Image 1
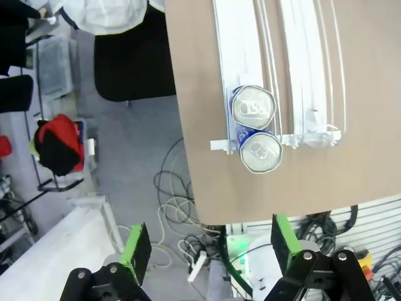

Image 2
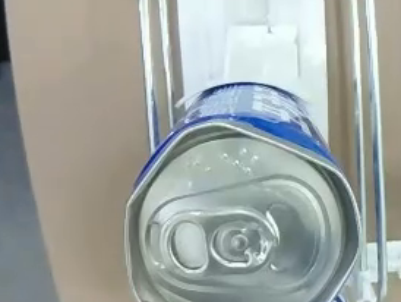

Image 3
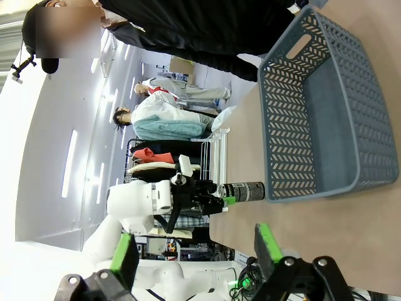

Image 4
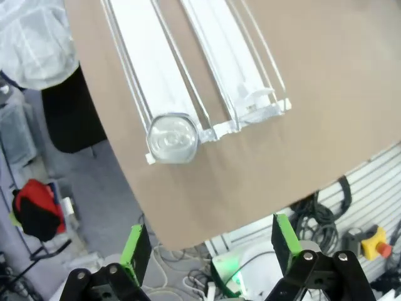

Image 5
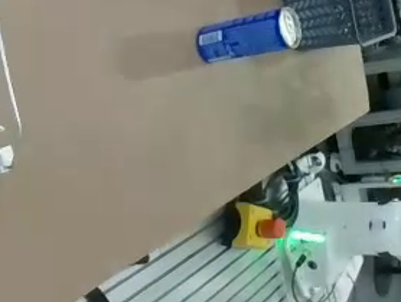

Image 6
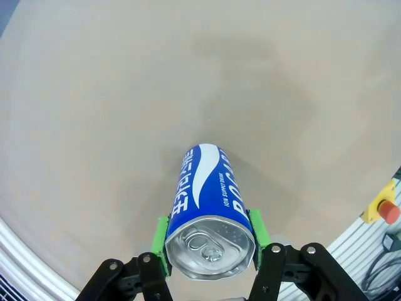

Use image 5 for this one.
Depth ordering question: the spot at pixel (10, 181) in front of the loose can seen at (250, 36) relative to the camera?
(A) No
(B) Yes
B
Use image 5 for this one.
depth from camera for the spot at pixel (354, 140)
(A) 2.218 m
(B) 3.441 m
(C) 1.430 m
B
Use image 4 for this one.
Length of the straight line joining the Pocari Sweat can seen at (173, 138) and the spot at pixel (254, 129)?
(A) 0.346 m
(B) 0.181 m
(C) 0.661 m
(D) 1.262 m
B
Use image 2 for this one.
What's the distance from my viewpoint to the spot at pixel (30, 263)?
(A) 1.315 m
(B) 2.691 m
A
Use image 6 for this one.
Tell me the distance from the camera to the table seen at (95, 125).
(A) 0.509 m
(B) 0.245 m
B
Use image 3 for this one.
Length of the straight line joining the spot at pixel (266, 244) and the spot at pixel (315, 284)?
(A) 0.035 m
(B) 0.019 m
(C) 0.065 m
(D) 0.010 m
A
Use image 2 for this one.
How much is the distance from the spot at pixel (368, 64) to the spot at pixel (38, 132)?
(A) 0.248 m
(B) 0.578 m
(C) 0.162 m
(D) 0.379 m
C
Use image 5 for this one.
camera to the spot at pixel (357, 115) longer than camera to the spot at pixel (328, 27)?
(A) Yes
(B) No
A
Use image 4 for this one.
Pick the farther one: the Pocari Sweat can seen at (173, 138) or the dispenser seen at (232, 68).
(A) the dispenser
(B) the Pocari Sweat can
A
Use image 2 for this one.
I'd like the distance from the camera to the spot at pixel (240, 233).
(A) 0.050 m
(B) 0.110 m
B
